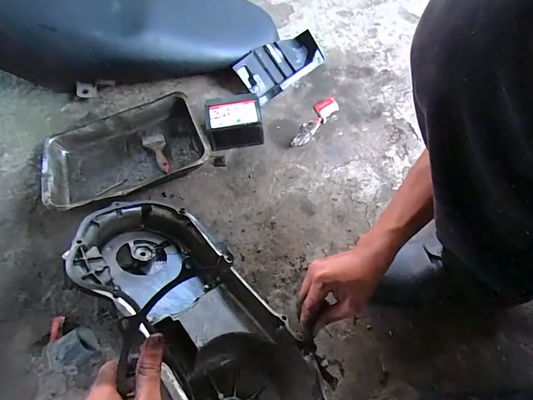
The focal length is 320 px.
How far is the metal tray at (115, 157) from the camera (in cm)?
65.5
